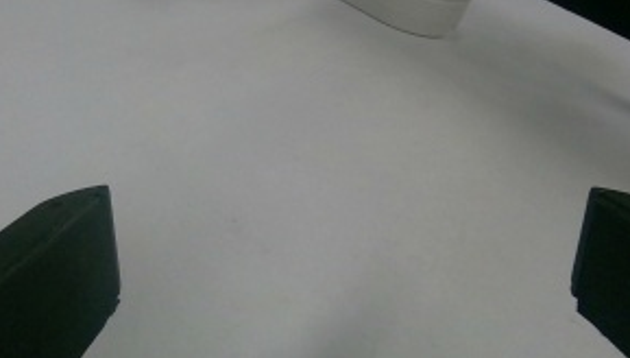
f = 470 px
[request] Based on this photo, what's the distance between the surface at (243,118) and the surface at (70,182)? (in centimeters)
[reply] 8.8
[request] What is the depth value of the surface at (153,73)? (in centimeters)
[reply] 24.2
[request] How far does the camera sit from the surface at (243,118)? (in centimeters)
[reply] 23.9
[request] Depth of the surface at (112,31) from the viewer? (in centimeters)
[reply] 25.8
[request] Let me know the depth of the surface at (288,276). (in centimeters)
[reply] 18.1
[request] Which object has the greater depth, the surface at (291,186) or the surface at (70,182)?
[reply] surface at (291,186)
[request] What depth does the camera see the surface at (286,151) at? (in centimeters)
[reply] 23.1
